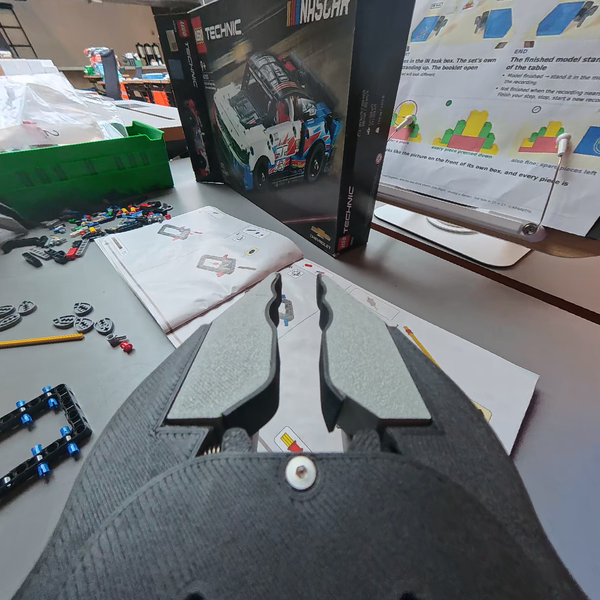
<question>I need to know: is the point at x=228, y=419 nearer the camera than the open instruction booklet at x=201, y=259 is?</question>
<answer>Yes.</answer>
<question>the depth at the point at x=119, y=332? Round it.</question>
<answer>Around 25 centimeters.</answer>
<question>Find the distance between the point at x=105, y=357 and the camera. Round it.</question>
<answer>Around 23 centimeters.</answer>
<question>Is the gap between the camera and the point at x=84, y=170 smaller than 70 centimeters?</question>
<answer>Yes.</answer>
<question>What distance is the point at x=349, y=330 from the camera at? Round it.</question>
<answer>Around 9 centimeters.</answer>
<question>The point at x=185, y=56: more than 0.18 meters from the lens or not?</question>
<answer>Yes.</answer>
